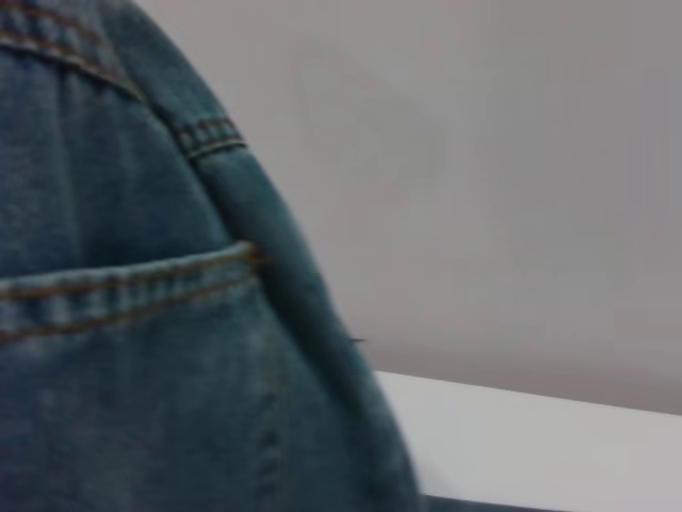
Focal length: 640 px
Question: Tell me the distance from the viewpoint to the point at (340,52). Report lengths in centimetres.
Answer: approx. 33.6 centimetres

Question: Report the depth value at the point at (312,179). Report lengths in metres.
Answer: approx. 0.377 metres

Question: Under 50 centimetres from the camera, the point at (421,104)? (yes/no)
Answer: yes

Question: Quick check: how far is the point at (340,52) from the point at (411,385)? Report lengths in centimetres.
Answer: approx. 18.9 centimetres

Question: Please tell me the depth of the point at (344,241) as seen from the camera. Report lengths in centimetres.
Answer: approx. 38.9 centimetres

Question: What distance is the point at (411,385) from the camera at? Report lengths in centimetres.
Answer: approx. 37.4 centimetres

